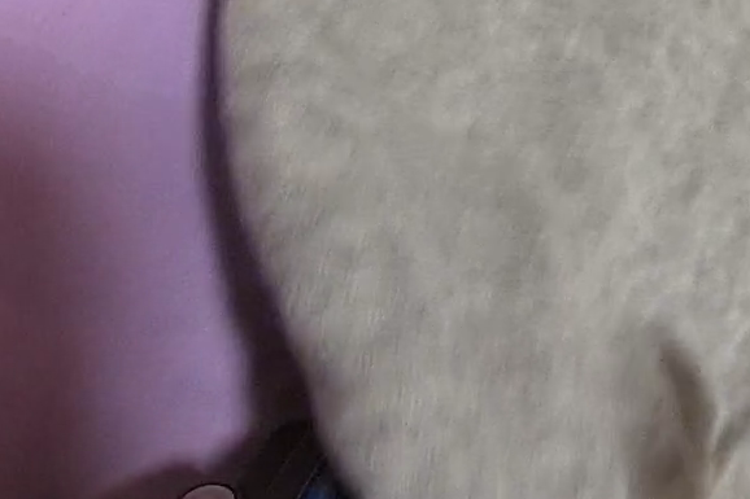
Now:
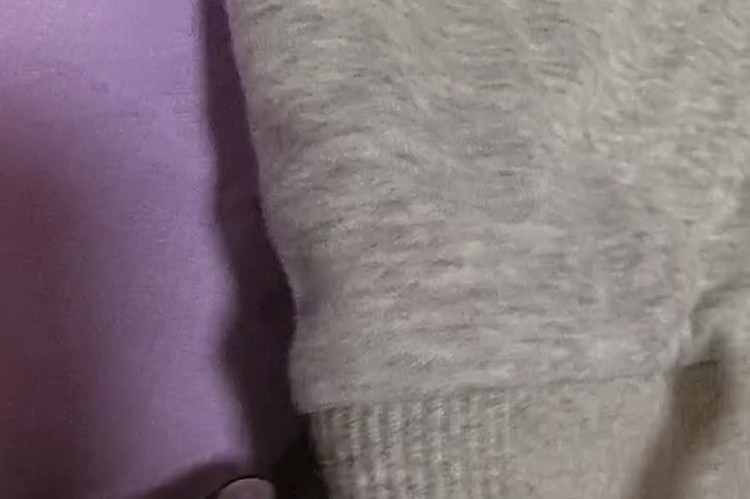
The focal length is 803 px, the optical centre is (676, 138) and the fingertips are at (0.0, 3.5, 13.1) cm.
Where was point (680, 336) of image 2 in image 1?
[702, 465]
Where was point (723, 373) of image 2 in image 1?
[745, 497]
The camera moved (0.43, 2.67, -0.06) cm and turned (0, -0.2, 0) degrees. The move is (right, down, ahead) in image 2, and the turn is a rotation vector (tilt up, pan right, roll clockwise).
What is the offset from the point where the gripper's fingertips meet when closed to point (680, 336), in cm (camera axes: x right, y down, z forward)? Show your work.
Match in image 1: (702, 465)
Lens distortion: too large to triangulate
Depth by eye ≈ 13.9 cm
Right of the camera = (x − centre x) × depth / focal length = (680 − 676) × 13.9 / 803 = 0.1 cm
Down from the camera = (y − centre y) × depth / focal length = (336 − 138) × 13.9 / 803 = 3.4 cm
Offset = (right, down, depth) − fingertips = (0.1, 3.4, 13.9) − (0.0, 3.5, 13.1) = (0.1, -0.1, 0.8) cm
If I closed now, would that point be between the fingertips? maybe
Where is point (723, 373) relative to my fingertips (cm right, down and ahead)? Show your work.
Match in image 1: (745, 497)
Lens distortion: too large to triangulate
Depth by eye ≈ 14.3 cm
Right of the camera = (x − centre x) × depth / focal length = (723 − 676) × 14.3 / 803 = 0.8 cm
Down from the camera = (y − centre y) × depth / focal length = (373 − 138) × 14.3 / 803 = 4.2 cm
Offset = (right, down, depth) − fingertips = (0.8, 4.2, 14.3) − (0.0, 3.5, 13.1) = (0.8, 0.7, 1.2) cm
If I closed now, would that point be between the fingertips? maybe
